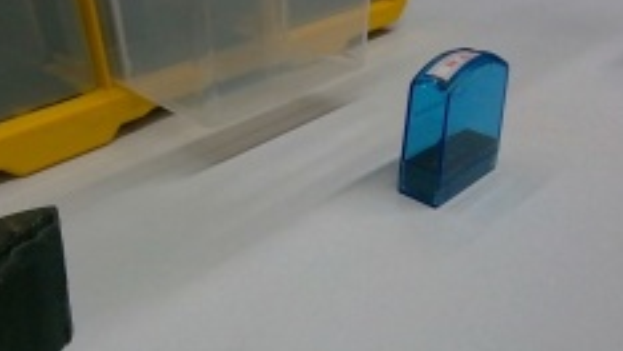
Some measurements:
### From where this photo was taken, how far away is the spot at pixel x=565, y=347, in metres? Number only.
0.186

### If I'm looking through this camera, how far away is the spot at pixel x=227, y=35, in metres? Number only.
0.252

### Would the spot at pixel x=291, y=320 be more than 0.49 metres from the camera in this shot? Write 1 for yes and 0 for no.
0

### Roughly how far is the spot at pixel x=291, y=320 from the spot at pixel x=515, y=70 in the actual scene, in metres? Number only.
0.270

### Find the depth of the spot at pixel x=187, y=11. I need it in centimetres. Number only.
24.2

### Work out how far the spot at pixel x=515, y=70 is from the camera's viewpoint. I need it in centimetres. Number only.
39.3

